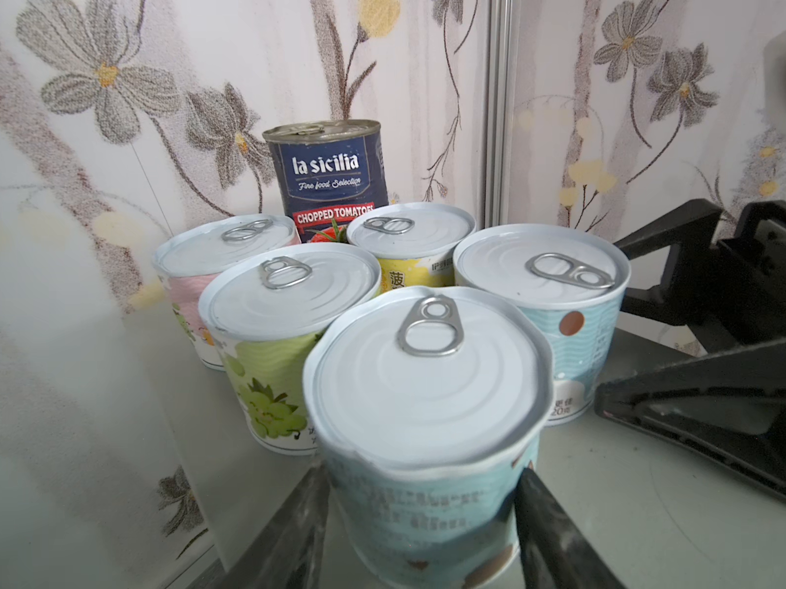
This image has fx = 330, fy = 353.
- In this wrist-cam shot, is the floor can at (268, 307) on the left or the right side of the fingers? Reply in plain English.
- In this image, the floor can at (268, 307) sits on the gripper's left.
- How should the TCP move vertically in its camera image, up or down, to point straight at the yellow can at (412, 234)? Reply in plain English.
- To point straight at the yellow can at (412, 234), the robot's hand shifts in its camera picture up.
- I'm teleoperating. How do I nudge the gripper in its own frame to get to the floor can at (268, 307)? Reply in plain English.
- The hand-frame displacement from the fingertips to the floor can at (268, 307) is 5.9cm left, 2.3cm up and 5.3cm forward.
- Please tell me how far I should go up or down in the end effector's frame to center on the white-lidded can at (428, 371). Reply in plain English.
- In the eye-in-hand camera, the up/down gap between the gripper's aim and the white-lidded can at (428, 371) is 2.5cm up.
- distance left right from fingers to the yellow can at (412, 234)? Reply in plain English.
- The off-center distance of the yellow can at (412, 234) from the gripper centerline is 0.3cm left.
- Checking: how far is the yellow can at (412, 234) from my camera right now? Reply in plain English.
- The yellow can at (412, 234) sits 18.6cm from the camera.
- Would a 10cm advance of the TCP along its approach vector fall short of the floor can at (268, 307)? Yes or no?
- no
